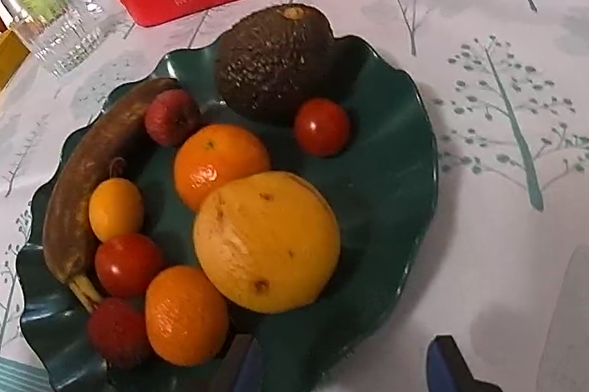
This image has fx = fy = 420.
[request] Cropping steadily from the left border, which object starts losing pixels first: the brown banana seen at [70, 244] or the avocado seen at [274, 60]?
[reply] the brown banana
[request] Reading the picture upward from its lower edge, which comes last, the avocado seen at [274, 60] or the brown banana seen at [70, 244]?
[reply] the avocado
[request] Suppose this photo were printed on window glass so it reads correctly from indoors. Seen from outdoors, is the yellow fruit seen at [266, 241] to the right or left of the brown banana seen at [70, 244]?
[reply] left
